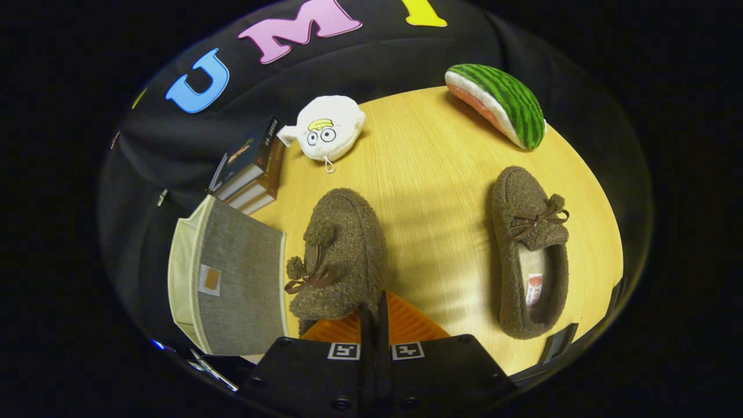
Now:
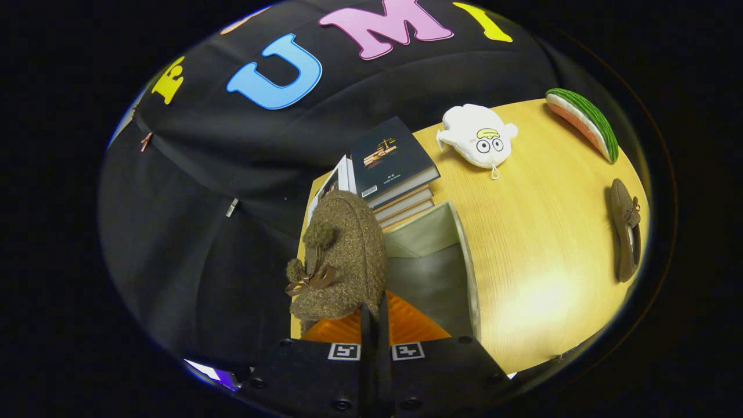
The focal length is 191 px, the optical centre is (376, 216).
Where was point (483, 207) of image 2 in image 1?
[308, 202]
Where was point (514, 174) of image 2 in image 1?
[354, 166]
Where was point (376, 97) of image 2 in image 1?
[270, 96]
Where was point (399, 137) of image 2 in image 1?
[256, 137]
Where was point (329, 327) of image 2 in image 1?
on the gripper
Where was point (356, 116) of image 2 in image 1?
[253, 115]
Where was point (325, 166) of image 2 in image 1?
hidden
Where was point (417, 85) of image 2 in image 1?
[308, 81]
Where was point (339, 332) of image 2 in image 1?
on the gripper
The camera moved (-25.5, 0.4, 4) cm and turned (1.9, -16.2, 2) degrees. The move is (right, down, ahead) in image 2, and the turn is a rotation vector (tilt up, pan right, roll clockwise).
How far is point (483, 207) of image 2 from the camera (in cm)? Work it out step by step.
Match in image 1: (308, 202)
Lens distortion: too large to triangulate
Depth by eye ~ 35.6 cm
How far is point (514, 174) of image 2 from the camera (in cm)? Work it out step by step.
Match in image 1: (354, 166)
Lens distortion: too large to triangulate
Depth by eye ~ 33.8 cm
